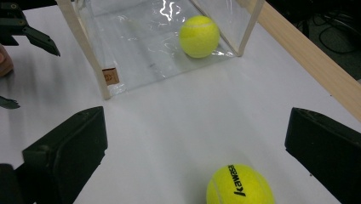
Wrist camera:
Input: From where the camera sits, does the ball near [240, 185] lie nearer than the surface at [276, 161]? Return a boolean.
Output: true
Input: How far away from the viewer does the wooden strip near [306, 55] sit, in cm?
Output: 37.7
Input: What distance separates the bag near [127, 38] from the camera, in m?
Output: 0.347
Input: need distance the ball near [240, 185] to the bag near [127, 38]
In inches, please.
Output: 12.0
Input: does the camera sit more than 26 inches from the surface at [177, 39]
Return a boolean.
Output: false
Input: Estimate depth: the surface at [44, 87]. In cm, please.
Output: 28.5
